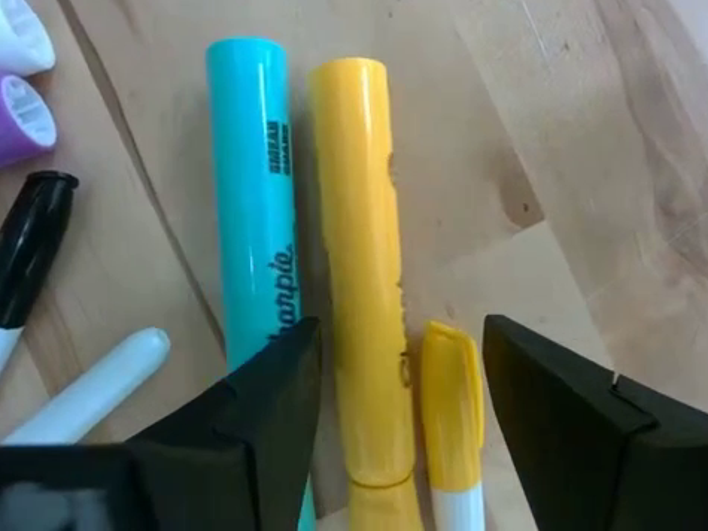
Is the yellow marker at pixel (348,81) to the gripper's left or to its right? left
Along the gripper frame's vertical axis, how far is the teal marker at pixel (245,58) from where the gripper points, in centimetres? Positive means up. 5.9
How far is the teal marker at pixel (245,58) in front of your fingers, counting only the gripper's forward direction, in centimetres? 1.5
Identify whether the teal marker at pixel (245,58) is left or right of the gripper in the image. left
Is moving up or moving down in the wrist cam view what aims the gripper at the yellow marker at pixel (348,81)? up
